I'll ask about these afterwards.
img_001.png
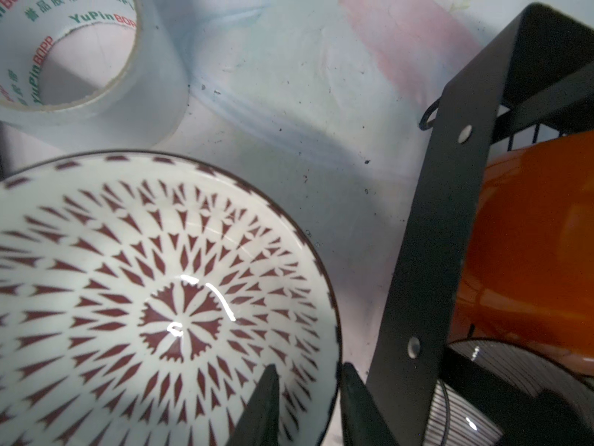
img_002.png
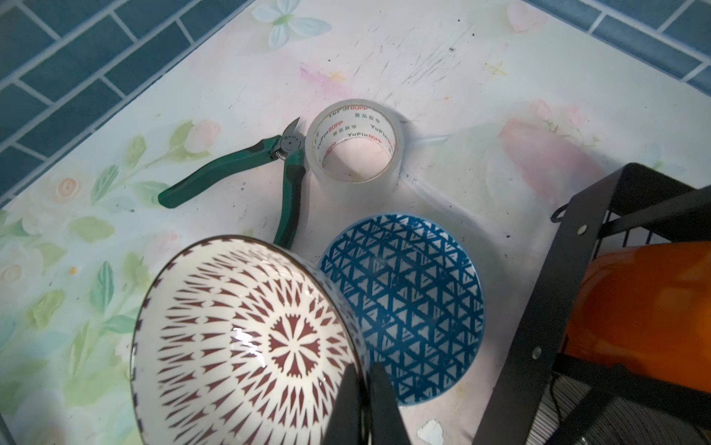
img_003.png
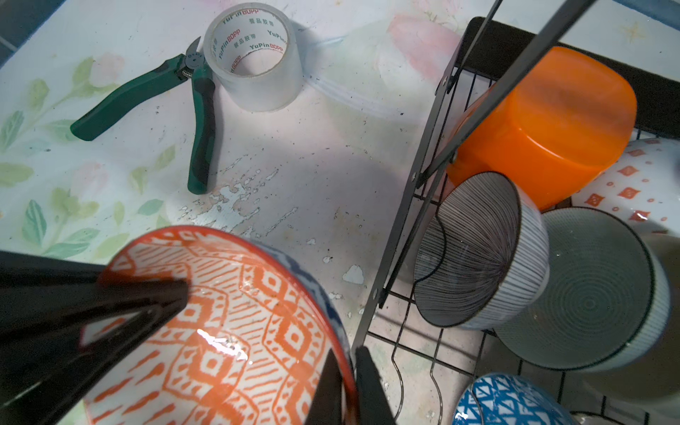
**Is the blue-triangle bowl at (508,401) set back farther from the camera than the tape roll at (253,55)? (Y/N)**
N

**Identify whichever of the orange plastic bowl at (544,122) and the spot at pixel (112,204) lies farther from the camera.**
spot at pixel (112,204)

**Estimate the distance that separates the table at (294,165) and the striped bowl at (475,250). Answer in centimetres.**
19.6

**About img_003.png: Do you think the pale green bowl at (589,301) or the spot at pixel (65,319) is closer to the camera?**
spot at pixel (65,319)

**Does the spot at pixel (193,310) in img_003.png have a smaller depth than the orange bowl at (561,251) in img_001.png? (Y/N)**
N

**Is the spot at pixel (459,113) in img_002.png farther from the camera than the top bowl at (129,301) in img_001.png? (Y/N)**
Y

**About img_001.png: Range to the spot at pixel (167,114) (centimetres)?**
14.9

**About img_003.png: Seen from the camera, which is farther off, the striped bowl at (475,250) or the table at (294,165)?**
table

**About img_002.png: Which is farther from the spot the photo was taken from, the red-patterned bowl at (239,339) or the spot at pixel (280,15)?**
spot at pixel (280,15)

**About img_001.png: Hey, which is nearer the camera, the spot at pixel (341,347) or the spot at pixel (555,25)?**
spot at pixel (341,347)

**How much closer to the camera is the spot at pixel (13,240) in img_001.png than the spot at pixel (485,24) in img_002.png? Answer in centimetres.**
24.6

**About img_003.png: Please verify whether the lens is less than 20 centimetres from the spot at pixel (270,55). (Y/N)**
N

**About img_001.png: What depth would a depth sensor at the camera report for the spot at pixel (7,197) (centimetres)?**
7.8

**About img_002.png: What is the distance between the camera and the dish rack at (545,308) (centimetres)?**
18.4

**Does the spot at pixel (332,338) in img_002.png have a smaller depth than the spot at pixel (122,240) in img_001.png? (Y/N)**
N

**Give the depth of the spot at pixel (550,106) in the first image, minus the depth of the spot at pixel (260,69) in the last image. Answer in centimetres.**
-20.5

